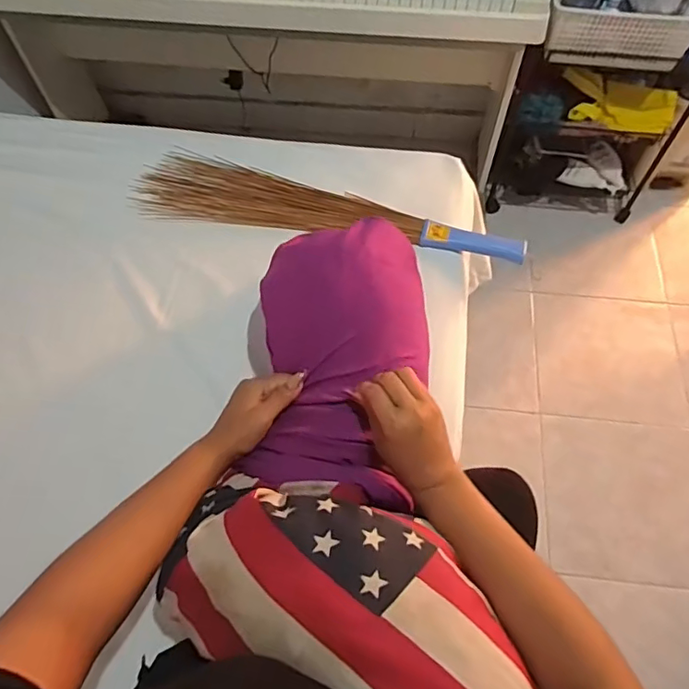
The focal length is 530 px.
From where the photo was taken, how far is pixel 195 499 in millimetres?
517

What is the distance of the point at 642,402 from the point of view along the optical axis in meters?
1.455

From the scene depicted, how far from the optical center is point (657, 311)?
1627 millimetres

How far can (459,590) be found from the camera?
415 millimetres

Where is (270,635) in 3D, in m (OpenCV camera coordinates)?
(-0.054, 0.210, 0.382)

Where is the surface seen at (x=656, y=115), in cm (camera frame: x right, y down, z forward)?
(86.2, -63.2, 146.5)

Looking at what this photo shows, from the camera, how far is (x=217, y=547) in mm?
435

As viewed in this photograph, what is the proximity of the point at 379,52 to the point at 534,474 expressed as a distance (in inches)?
52.45

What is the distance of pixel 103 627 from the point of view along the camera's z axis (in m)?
0.437

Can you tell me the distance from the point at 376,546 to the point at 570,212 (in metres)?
1.688

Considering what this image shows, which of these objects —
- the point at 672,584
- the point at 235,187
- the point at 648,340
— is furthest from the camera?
the point at 648,340

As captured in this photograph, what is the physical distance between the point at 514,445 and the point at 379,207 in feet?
2.716

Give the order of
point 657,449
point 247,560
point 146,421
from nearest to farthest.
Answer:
1. point 247,560
2. point 146,421
3. point 657,449

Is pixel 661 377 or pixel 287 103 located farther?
pixel 287 103

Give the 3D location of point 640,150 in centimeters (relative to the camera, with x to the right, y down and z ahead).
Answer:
(96.1, -63.1, 172.1)

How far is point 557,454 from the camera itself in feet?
4.630

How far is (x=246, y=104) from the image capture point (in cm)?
187.0

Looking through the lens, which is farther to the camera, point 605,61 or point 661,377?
point 661,377

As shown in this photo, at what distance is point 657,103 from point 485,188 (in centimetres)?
51.0

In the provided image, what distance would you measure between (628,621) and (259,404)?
1.131 meters

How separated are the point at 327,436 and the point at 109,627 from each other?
252 millimetres

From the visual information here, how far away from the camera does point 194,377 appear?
813 mm

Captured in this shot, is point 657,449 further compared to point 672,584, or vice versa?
point 657,449
